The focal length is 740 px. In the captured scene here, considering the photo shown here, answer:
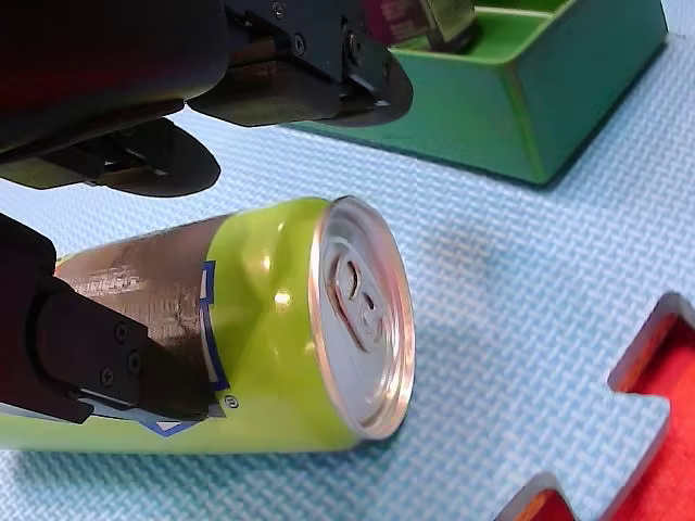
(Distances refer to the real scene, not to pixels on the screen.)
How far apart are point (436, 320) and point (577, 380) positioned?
0.149 feet

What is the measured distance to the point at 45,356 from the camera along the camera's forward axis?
10.0cm

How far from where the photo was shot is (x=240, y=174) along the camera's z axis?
293mm

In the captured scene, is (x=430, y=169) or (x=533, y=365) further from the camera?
(x=430, y=169)

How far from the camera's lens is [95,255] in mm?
167

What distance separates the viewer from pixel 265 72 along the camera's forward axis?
0.115 m

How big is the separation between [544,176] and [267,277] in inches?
4.00

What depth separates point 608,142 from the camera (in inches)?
8.12

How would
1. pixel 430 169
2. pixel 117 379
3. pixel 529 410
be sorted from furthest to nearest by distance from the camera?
pixel 430 169, pixel 529 410, pixel 117 379

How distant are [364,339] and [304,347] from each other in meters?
0.023

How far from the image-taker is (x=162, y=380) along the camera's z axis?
0.134 metres

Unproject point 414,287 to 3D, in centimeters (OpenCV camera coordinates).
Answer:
(3.4, -0.1, 20.4)

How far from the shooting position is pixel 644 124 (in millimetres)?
205

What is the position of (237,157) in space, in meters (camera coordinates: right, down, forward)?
(-0.024, -0.056, 0.304)

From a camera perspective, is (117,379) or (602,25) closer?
(117,379)

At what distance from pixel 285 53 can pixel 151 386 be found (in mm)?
64

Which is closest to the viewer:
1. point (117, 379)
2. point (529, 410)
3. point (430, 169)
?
point (117, 379)

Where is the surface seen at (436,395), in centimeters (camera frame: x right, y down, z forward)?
(3.5, 2.6, 17.6)

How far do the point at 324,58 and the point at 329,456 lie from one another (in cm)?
10.0

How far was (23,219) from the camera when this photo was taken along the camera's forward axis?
0.368 meters

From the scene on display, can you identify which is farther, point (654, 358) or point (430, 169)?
point (430, 169)

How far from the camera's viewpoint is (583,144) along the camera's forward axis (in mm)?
210

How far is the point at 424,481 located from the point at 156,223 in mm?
178
